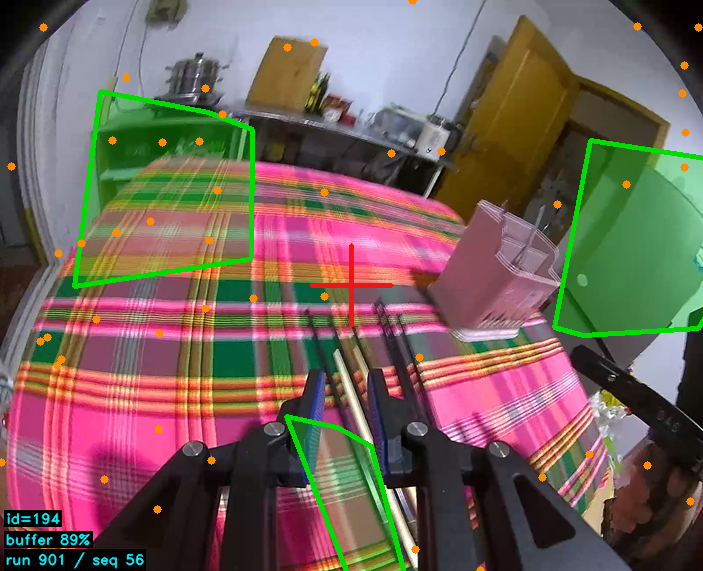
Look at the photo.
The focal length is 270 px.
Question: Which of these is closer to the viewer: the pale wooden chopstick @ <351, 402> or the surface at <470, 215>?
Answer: the pale wooden chopstick @ <351, 402>

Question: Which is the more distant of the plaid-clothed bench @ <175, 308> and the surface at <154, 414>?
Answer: the plaid-clothed bench @ <175, 308>

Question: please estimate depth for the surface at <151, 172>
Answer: 14.0 inches

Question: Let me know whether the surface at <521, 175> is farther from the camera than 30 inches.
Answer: yes

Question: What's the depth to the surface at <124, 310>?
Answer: 7.2 inches

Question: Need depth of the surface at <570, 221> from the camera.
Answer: 82.6 inches

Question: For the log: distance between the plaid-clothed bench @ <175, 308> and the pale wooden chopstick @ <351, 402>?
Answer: 6.9 inches

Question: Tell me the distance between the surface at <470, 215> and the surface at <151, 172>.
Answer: 72.6 inches

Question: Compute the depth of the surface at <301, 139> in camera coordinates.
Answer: 50.3 inches

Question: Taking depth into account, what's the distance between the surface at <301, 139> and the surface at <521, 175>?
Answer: 60.5 inches

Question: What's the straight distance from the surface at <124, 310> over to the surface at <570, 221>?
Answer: 133.8 inches

